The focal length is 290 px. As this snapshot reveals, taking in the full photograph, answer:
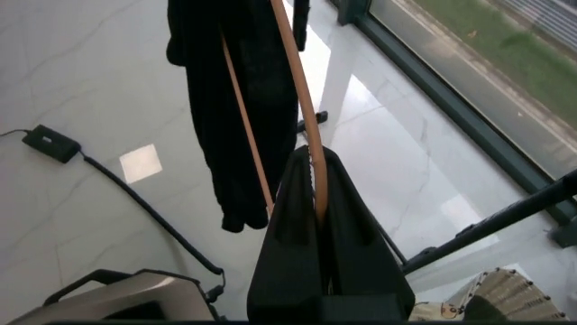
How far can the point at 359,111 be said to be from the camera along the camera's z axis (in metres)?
1.454

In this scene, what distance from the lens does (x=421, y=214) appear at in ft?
3.943

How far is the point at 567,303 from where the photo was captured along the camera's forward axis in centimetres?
106.5

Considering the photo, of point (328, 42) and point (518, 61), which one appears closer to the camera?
point (518, 61)

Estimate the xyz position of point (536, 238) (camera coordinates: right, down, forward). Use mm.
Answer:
(1020, 315, 1172)

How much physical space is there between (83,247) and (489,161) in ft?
5.619

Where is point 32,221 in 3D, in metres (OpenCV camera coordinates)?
(-0.940, 0.219, 1.045)

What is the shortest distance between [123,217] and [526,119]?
1.660 m

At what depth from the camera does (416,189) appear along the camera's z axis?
1259mm

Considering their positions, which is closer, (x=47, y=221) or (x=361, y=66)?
(x=47, y=221)

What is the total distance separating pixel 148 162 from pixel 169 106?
32.0cm

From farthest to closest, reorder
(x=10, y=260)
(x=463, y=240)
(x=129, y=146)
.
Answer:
(x=129, y=146), (x=10, y=260), (x=463, y=240)

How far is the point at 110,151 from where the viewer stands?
4.002ft

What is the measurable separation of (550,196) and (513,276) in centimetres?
32.5

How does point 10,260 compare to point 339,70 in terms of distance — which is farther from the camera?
point 339,70

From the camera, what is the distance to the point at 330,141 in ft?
4.434

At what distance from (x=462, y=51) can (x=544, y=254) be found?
91.8 cm

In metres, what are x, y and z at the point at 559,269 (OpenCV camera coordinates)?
(1.061, 0.421, 1.118)

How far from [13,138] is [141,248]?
2.579ft

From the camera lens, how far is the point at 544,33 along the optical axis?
3.340 ft

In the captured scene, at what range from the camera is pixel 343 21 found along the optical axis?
5.706 ft

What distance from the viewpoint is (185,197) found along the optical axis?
1148mm

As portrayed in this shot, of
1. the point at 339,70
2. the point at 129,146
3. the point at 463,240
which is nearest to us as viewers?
the point at 463,240
